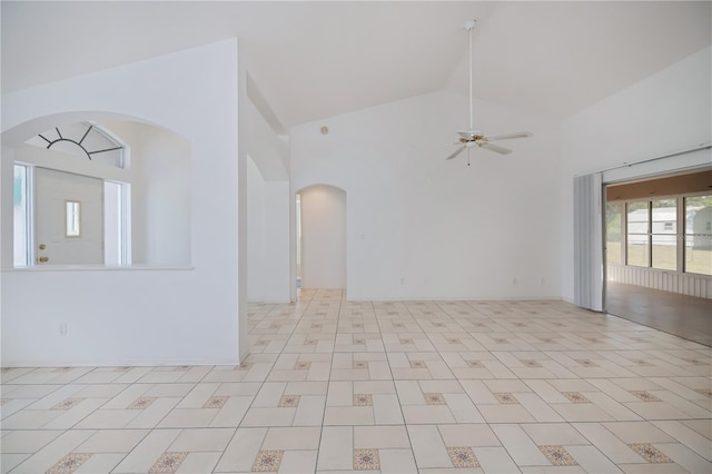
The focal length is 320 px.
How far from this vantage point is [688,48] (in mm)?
3711

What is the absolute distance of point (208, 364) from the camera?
10.8 feet

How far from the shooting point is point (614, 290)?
7402 millimetres

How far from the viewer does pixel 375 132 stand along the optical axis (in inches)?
250

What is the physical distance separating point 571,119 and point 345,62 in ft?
14.5

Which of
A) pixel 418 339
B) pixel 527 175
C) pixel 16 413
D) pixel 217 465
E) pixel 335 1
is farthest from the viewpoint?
pixel 527 175

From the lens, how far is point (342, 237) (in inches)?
298

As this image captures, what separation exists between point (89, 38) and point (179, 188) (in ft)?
12.6

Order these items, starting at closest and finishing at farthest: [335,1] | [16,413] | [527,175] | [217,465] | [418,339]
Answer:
[217,465] → [16,413] → [335,1] → [418,339] → [527,175]

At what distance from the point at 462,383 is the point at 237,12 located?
3.87m

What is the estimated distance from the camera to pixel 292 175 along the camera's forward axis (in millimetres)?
6352

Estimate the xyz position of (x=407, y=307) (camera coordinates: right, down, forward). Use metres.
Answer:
(0.93, 1.28, 5.82)

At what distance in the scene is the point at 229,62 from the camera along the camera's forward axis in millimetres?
3270

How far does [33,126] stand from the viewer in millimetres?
3334

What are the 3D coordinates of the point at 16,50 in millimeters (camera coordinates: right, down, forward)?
(-2915, -1598, 2768)

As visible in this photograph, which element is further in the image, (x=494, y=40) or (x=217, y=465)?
(x=494, y=40)

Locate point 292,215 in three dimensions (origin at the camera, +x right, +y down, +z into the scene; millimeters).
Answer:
(-1233, -418, 6219)

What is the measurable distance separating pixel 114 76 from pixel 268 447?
3.70 meters

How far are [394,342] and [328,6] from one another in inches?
146

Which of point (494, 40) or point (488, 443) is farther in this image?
point (494, 40)

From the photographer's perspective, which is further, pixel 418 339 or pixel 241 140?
pixel 418 339

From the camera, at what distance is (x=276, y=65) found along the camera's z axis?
3.90 metres

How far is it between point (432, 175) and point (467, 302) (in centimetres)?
256
